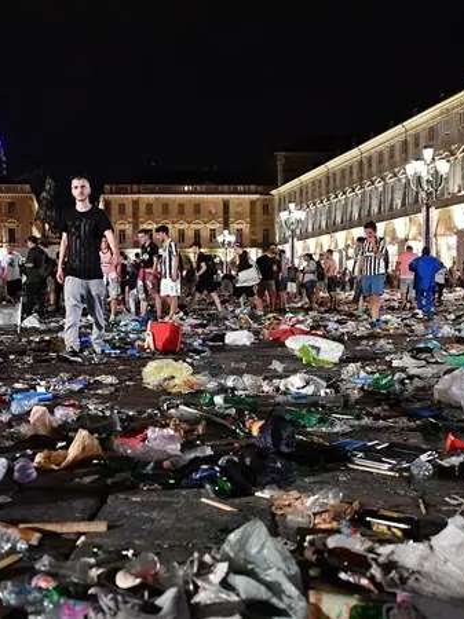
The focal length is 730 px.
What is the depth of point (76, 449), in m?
3.605
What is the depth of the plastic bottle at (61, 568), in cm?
225.2
